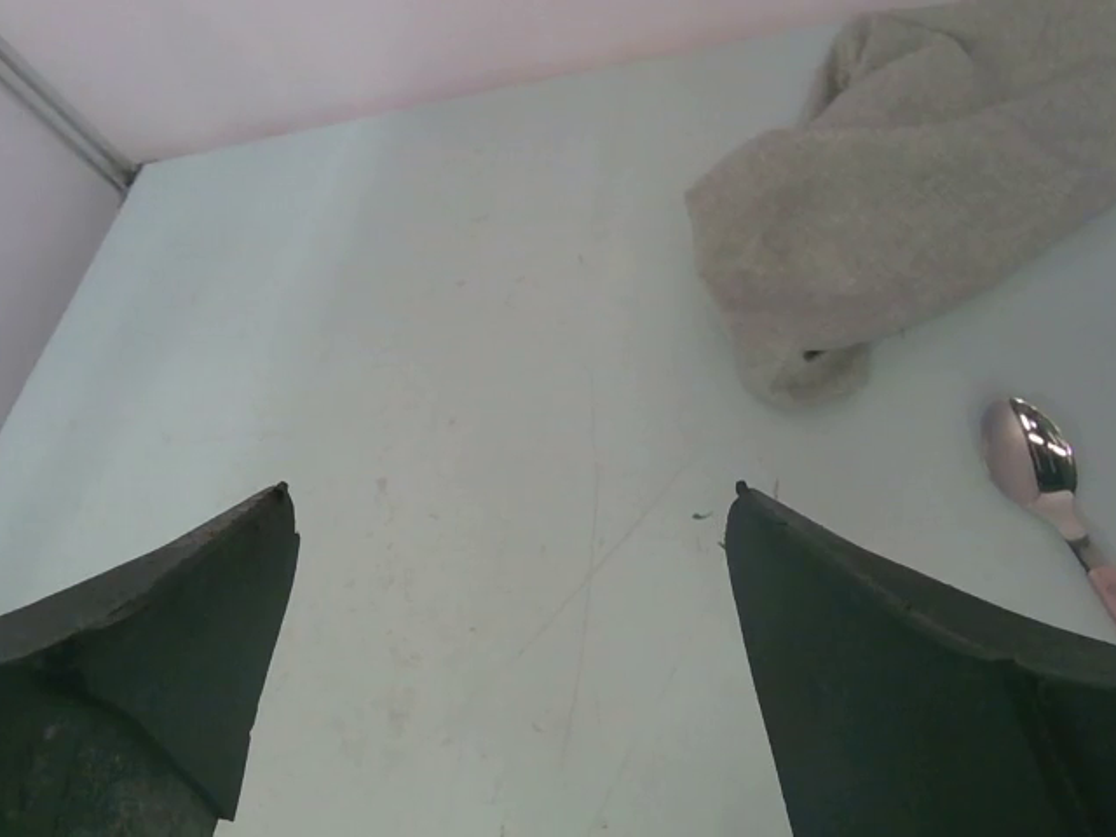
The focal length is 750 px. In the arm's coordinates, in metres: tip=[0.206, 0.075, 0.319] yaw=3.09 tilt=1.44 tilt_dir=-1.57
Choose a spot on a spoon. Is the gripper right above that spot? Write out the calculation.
Spoon: pixel (1054, 485)
Spot straight below the gripper: (731, 730)
Offset right in the image ≈ 0.183 m
Offset up in the image ≈ 0.108 m
Image right, in the arm's axes = (cos(yaw), sin(yaw)) = (cos(3.09), sin(3.09)) = (-0.999, 0.052)
Image up, in the arm's axes = (-sin(yaw), cos(yaw)) = (-0.052, -0.999)
Move = offset right × image right + offset up × image up = 0.183 × (-0.999, 0.052) + 0.108 × (-0.052, -0.999) = (-0.188, -0.098) m
Target = tip + move = (0.206, 0.075) + (-0.188, -0.098) = (0.018, -0.023) m
Length of the move = √((-0.188)² + (-0.098)²) = 0.212 m
Lined up (within 0.02 m)? 0.212 ≥ 0.02, so no
